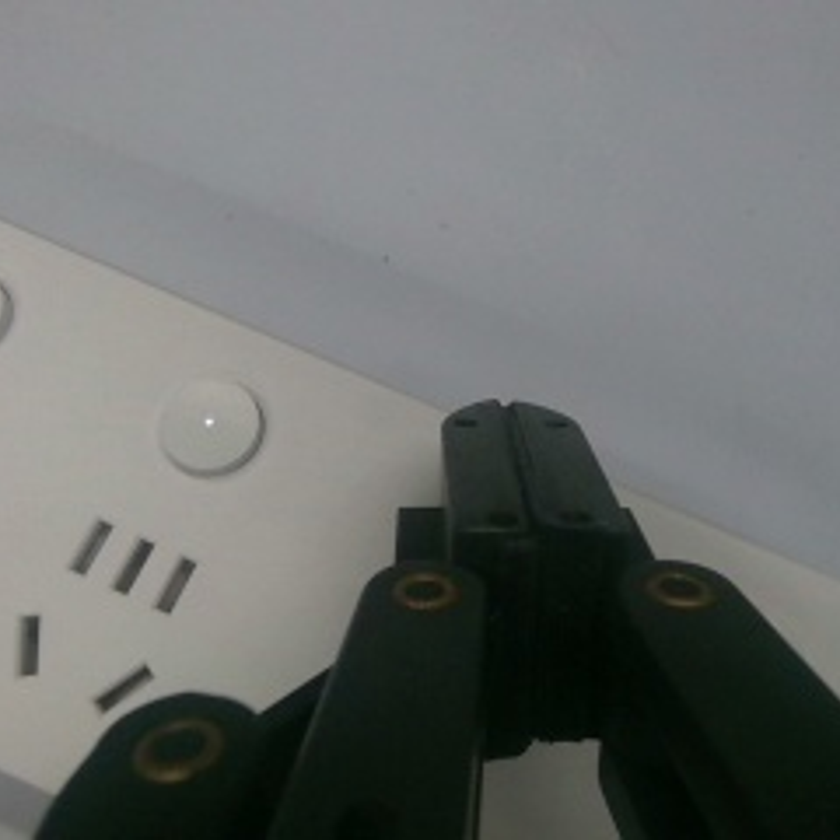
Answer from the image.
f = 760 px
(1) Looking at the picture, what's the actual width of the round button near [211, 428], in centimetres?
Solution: 1.4 cm.
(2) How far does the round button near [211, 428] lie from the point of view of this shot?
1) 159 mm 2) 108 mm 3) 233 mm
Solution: 2
